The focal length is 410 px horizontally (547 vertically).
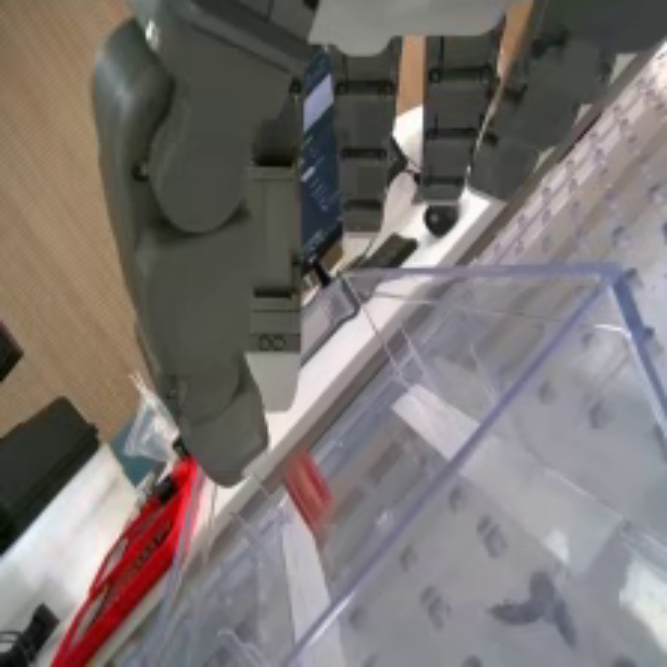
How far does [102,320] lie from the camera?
2.432 meters

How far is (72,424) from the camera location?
1022 millimetres

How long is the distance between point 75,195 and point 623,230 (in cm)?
277.7

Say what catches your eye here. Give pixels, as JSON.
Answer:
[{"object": "clear container", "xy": [489, 272]}]

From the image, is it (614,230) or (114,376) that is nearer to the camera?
(614,230)

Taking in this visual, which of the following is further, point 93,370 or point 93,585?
point 93,370

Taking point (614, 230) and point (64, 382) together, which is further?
point (64, 382)

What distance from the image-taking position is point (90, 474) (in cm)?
99.8

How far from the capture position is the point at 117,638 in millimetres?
514

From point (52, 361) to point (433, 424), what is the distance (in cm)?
280.9

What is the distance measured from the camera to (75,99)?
231.1 centimetres

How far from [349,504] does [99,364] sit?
105.24 inches

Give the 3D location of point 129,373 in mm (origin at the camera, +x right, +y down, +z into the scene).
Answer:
(-1272, 189, 2481)

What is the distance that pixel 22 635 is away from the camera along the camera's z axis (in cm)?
67.0

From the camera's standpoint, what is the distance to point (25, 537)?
2.524ft

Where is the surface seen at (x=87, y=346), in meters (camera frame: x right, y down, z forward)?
(-1.498, 0.065, 2.428)

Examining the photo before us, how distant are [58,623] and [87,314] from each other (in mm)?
2033

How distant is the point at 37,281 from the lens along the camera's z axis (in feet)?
7.682
